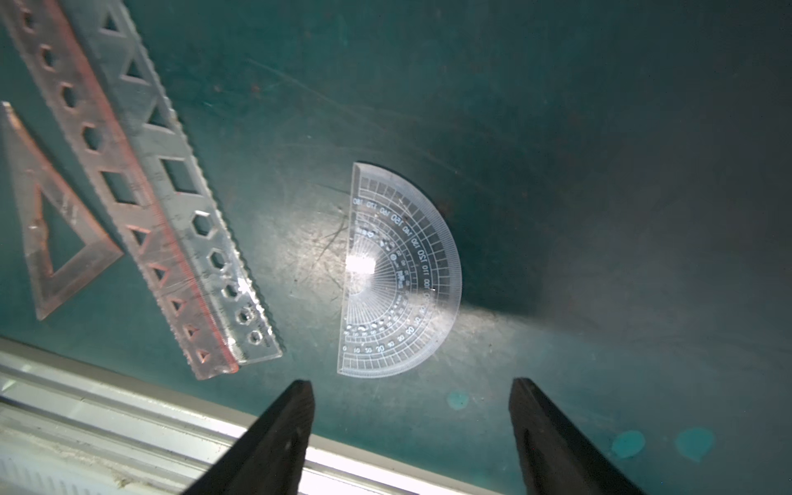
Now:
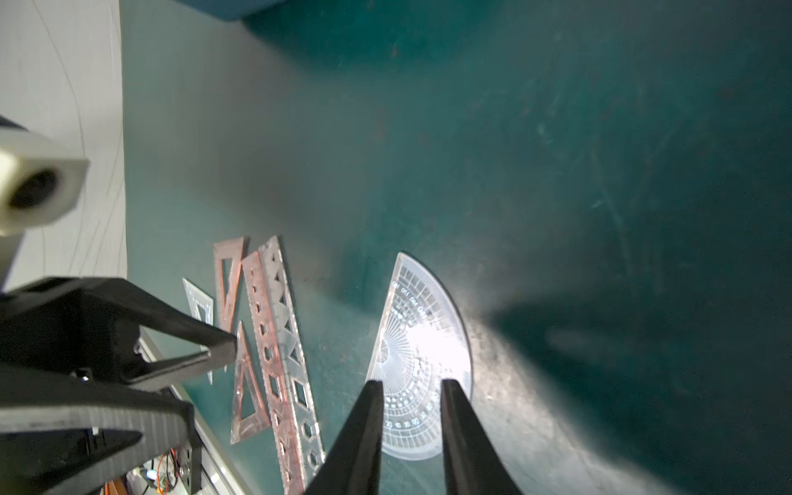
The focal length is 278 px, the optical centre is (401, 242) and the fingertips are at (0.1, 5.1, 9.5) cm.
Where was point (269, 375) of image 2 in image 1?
[102, 172]
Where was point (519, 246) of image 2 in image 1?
out of view
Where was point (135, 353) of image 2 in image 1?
out of view
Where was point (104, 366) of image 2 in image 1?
out of view
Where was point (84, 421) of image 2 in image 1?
out of view
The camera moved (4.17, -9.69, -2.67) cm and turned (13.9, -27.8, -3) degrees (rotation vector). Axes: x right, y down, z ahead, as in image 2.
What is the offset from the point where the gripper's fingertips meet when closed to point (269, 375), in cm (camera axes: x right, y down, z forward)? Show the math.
Same point in image 1: (102, 172)
Lens distortion: small, but non-square pixels can throw off triangulation
Depth ≈ 22.6 cm
Right of the camera ≈ -10.8 cm
Down from the camera ≈ 10.1 cm
From the fingertips = (right, down, depth) - fingertips = (-10.8, 10.1, 22.6) - (0.1, 5.1, 9.5) = (-10.9, 5.0, 13.1) cm
Is that point where the fingertips would close? no
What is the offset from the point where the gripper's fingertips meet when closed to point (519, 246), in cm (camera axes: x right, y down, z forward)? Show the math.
Same point in image 1: out of view, so can't triangulate
Depth ≈ 11.3 cm
Right of the camera = (x - centre x) × depth / focal length = (519 - 401) × 11.3 / 278 = 4.8 cm
Down from the camera = (y - centre y) × depth / focal length = (246 - 242) × 11.3 / 278 = 0.2 cm
From the fingertips = (right, down, depth) - fingertips = (4.8, 0.2, 11.3) - (0.1, 5.1, 9.5) = (4.7, -4.9, 1.8) cm
Is that point where the fingertips would close? no
